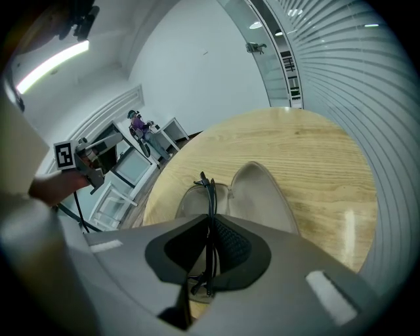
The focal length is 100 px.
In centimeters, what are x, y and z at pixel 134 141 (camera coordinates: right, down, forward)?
(-218.5, -71.9, 238.1)

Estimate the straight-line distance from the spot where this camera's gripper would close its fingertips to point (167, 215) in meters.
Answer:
0.174

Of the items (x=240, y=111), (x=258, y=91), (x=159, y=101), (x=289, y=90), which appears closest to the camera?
(x=289, y=90)

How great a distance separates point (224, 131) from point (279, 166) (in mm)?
254

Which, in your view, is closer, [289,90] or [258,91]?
[289,90]

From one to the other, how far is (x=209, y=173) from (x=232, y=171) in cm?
6.2

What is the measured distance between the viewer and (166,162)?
2616 millimetres

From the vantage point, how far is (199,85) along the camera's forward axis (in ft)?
5.064

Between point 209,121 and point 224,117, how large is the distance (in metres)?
0.380

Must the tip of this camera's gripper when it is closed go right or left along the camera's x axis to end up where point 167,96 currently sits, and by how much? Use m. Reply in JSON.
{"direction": "left", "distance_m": 1.037}

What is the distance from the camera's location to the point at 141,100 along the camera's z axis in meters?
2.245

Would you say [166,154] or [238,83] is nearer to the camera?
[238,83]

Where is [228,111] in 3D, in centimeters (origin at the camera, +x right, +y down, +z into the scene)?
(33.8, -107.6, 178.5)

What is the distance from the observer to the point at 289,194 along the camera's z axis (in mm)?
121

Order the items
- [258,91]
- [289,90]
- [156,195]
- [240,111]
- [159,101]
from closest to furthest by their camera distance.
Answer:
[156,195]
[289,90]
[258,91]
[240,111]
[159,101]

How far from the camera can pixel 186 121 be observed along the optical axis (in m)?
2.380

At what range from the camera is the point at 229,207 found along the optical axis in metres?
0.163

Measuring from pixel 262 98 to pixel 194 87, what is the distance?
1260 mm

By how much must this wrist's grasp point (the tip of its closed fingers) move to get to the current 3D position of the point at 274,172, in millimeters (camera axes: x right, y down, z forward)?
(119, -41, 50)

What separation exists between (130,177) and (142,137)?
1.354 metres

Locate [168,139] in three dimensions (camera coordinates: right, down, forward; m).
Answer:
(-1.122, -0.711, 2.434)

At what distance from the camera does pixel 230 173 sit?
21.0cm

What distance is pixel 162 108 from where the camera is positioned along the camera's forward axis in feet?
7.526

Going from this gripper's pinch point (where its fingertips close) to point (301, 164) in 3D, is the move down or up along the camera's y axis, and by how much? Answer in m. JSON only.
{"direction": "up", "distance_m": 0.056}

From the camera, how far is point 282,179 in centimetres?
14.1

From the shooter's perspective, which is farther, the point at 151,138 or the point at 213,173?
the point at 151,138

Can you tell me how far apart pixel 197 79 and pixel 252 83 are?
0.980m
